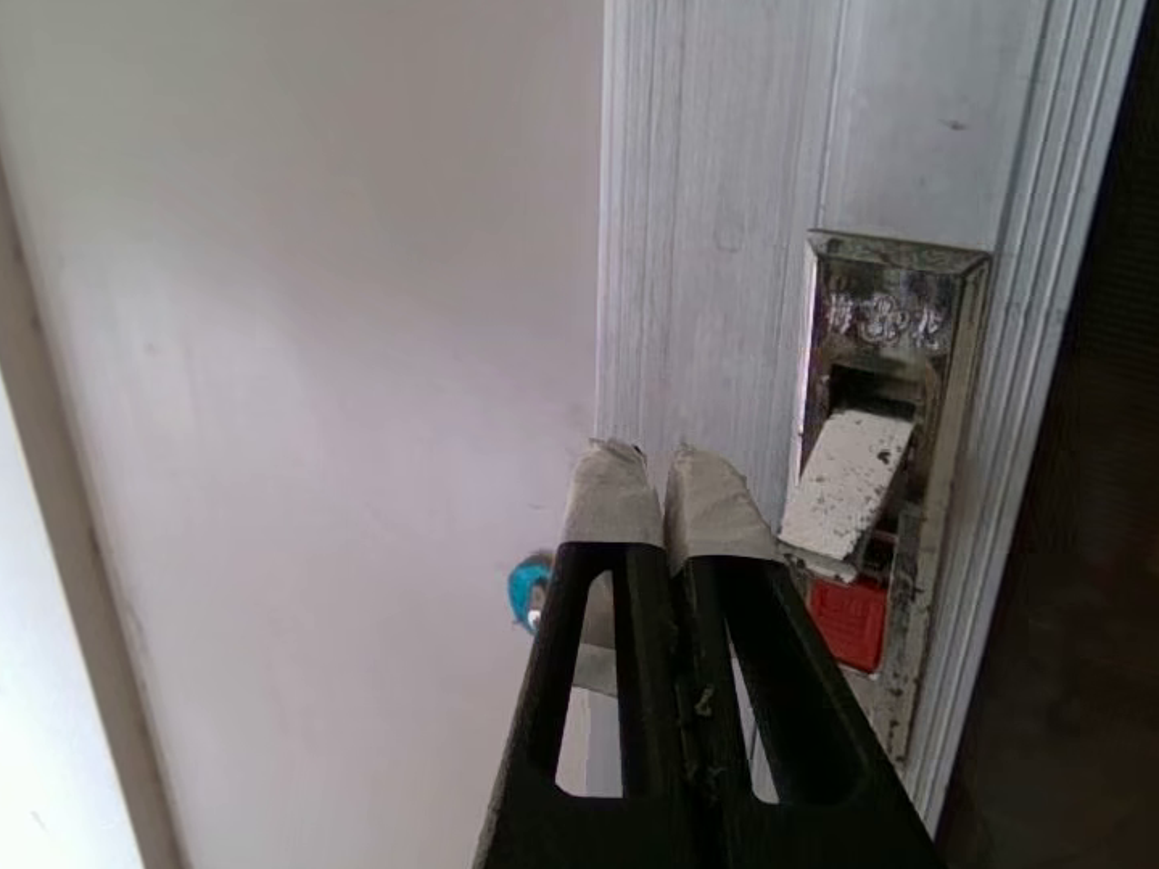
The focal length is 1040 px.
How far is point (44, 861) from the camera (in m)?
1.291
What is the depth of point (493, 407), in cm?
55.0
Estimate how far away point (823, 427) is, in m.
0.178
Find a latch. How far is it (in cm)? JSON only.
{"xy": [876, 493], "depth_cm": 17.3}
